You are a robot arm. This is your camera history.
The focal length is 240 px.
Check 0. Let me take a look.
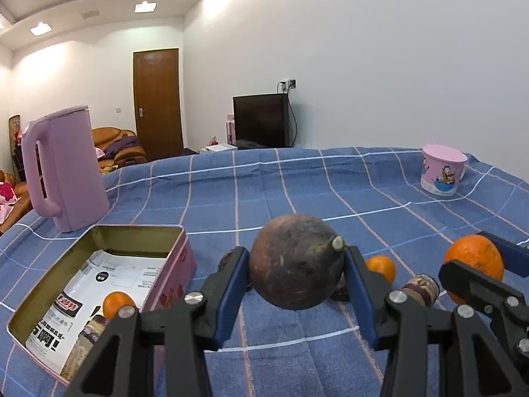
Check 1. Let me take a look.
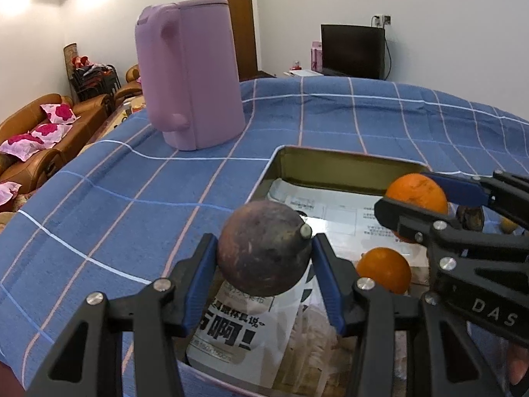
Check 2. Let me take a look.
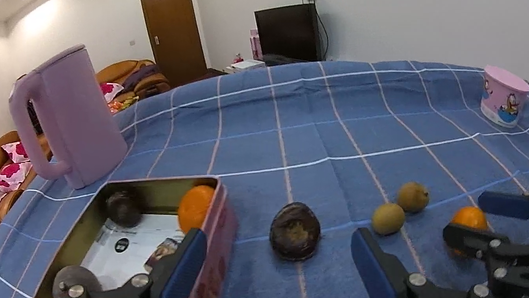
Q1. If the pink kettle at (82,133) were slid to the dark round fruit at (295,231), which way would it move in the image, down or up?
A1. down

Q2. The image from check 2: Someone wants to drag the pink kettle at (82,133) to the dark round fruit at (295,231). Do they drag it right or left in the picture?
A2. right

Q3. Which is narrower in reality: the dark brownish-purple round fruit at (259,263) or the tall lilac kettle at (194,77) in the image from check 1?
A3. dark brownish-purple round fruit

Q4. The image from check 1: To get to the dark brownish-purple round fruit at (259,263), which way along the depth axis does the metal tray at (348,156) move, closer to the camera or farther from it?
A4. closer

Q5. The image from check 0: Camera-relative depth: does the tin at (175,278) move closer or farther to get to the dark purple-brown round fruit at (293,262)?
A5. closer

